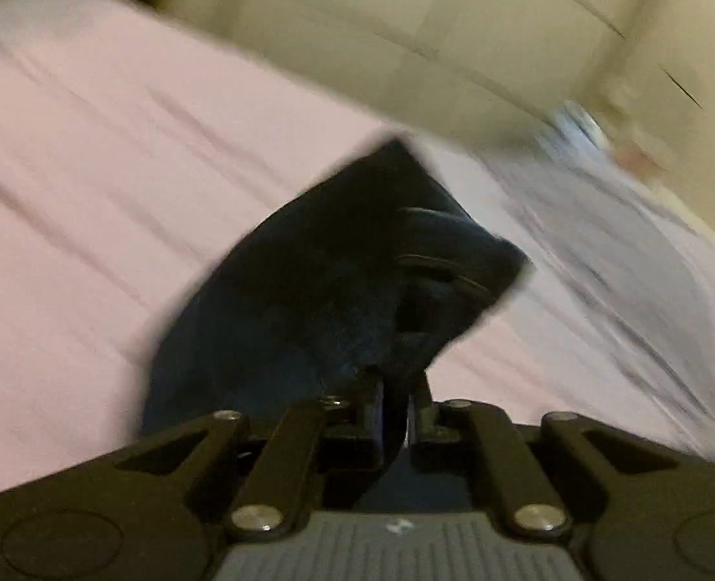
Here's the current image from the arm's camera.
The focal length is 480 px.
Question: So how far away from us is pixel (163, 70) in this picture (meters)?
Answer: 0.676m

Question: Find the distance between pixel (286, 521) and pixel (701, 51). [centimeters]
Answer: 210.9cm

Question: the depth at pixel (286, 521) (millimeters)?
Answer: 62mm

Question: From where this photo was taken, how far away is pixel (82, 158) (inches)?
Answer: 16.1in

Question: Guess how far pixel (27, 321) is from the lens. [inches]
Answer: 9.7in

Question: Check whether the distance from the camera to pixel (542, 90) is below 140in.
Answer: Yes

